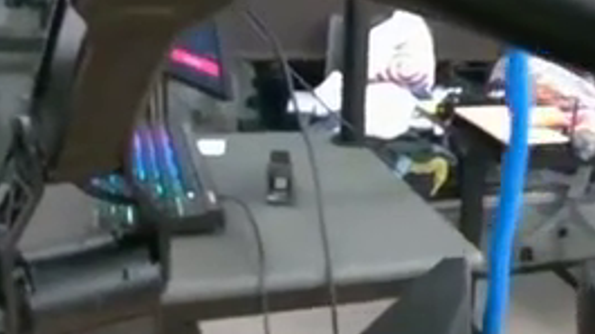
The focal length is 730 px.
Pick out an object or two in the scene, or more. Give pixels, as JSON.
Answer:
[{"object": "blue cord", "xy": [515, 95]}]

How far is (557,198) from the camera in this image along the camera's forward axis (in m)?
3.320

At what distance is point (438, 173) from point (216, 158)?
1.880 m

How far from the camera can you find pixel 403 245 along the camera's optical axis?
0.926 meters

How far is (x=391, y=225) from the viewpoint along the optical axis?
0.981 metres

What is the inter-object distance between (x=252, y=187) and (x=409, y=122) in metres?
1.887

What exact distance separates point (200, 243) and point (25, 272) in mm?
483

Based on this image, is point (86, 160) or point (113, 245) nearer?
point (86, 160)

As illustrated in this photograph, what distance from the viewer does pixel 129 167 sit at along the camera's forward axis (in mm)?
430

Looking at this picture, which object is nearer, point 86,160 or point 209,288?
point 86,160

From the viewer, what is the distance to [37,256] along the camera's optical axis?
442 mm

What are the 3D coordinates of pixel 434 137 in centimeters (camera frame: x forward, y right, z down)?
(297.6, 57.4, -12.2)

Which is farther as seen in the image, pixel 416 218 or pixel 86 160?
pixel 416 218

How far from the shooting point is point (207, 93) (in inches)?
35.93

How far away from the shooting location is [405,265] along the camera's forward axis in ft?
2.862

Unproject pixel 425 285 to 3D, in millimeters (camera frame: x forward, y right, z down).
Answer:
(91, 16, 15)

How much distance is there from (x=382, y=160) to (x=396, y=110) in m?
1.682

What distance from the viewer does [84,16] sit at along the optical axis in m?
0.295
